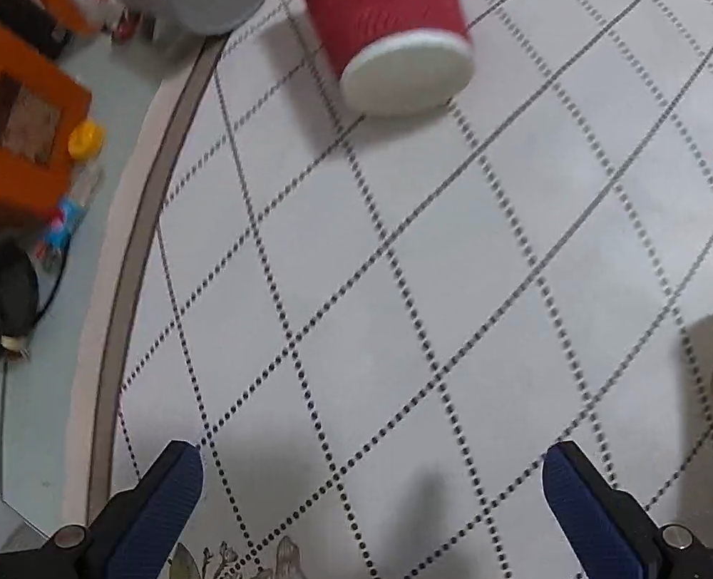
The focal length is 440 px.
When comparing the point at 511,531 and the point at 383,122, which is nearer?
the point at 511,531

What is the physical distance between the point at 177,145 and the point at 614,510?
271mm

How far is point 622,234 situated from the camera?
0.567 feet

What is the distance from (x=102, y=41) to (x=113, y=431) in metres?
0.34

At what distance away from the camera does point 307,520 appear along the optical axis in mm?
181

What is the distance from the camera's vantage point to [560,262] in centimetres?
17.8

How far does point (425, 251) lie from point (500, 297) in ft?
0.13

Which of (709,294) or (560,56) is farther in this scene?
(560,56)

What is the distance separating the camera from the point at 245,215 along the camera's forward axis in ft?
0.72

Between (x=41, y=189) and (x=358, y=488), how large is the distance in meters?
0.28

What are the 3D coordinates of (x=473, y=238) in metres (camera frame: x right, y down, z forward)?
(0.052, -0.023, 0.189)

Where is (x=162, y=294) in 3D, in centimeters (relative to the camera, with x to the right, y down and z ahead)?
(-10.6, 0.1, 22.3)

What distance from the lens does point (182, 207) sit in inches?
9.08

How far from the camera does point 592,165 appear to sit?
0.597 ft

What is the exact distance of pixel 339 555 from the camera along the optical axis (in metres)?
0.17

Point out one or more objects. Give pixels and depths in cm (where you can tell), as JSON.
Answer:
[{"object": "orange box", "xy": [3, 134]}, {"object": "round table", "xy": [509, 264], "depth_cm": 18.3}]

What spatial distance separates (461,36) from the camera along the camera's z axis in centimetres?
15.8
